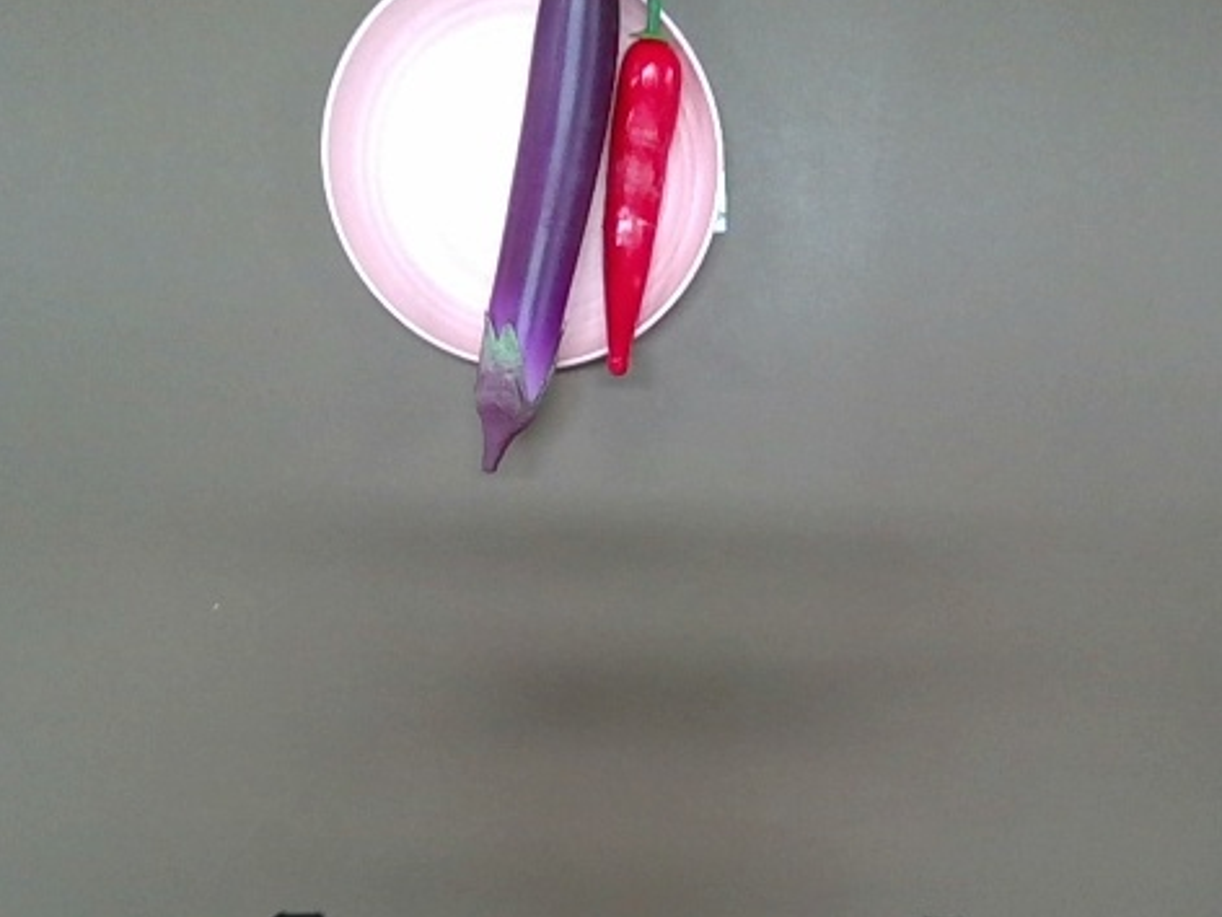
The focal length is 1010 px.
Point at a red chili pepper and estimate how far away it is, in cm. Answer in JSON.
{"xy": [651, 68], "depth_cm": 47.3}
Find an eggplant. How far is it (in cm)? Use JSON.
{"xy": [576, 27], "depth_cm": 43.8}
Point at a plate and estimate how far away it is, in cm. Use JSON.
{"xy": [420, 120], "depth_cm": 50.7}
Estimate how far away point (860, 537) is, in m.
0.56
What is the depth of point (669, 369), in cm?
53.9
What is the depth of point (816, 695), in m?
0.58
